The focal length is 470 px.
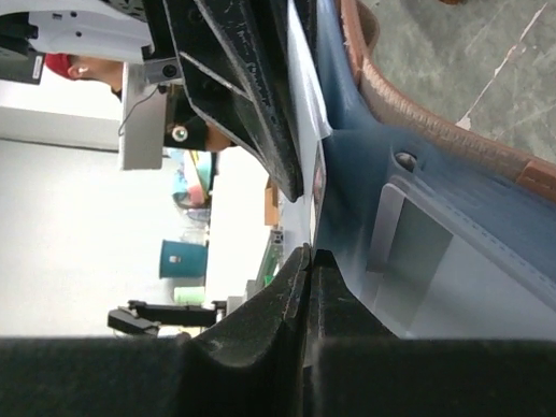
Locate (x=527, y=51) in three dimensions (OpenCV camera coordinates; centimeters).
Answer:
(13.5, -8.5, 23.7)

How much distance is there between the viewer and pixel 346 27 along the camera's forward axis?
124 mm

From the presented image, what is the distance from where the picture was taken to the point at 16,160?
3.44m

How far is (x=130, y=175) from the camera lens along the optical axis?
3.51 metres

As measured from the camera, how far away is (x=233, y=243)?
3.07 m

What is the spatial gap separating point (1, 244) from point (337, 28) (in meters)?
3.44

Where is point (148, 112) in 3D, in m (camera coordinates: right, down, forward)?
(-0.302, -0.229, 1.144)

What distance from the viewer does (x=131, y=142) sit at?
3.647 ft

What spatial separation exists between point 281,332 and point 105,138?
11.861 ft

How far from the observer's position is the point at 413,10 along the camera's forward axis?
0.40 meters

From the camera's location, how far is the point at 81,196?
3.35m

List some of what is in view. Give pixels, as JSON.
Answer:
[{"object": "blue pockets", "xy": [513, 300]}]

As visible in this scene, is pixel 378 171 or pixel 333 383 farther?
pixel 378 171

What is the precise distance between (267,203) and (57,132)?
1574 millimetres

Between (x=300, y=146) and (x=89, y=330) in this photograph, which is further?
(x=89, y=330)

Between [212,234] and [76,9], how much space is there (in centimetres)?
278.2

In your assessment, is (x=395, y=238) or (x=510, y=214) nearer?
(x=510, y=214)

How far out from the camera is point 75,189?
337.4 cm
